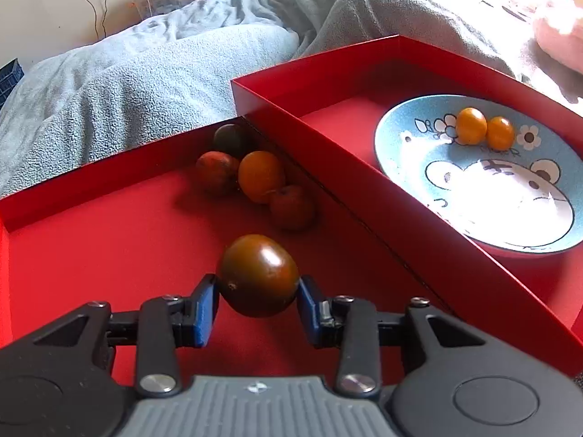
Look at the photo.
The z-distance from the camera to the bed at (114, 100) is 32.9 cm.
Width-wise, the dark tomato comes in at 3.4 cm.
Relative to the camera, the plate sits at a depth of 28.6 cm.
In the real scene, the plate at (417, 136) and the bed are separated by 31.0 cm, point to point.
